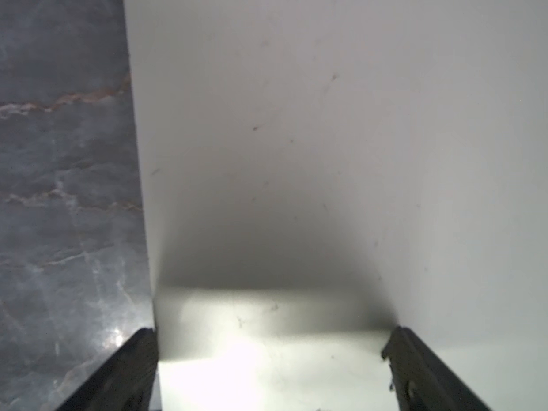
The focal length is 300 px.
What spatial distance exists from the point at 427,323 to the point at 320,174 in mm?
62

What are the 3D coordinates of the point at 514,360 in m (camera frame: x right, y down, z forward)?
(0.086, 0.051, 0.112)

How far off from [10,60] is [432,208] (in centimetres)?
13.4

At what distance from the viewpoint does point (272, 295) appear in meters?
0.101

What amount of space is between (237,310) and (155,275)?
1.13 inches

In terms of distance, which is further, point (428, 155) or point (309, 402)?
point (309, 402)

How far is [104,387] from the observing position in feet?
0.234

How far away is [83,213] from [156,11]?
6.2 centimetres

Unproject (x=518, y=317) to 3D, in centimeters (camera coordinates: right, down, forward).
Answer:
(8.5, 3.6, 10.8)

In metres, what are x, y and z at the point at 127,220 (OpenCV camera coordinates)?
(-0.048, 0.004, 0.097)

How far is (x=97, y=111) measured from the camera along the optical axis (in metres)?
0.087

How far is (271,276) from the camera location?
0.099 metres

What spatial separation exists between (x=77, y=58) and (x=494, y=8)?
0.397 feet

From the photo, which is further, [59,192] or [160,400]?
[160,400]

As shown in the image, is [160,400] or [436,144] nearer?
[436,144]

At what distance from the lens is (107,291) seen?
0.337 ft

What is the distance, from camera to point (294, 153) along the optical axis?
0.090 m

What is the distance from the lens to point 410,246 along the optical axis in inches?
3.90

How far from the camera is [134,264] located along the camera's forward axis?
10.1cm

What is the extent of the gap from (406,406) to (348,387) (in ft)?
0.078

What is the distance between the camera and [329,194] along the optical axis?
93 millimetres
